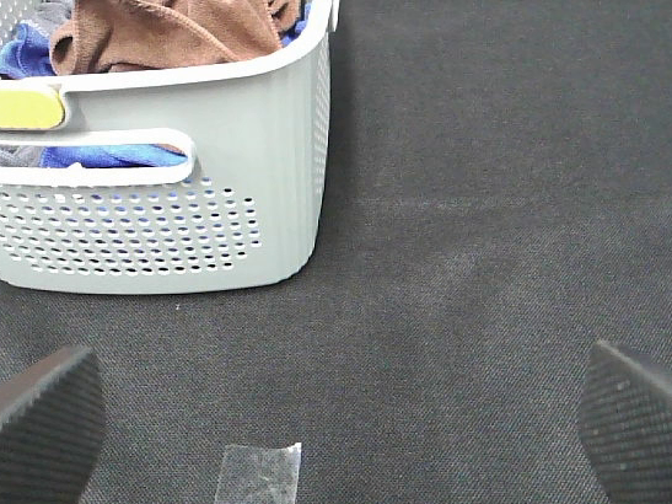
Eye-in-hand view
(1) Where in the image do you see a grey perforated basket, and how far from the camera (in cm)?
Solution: (198, 193), 32.8 centimetres
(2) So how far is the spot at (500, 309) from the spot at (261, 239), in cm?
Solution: 16.7
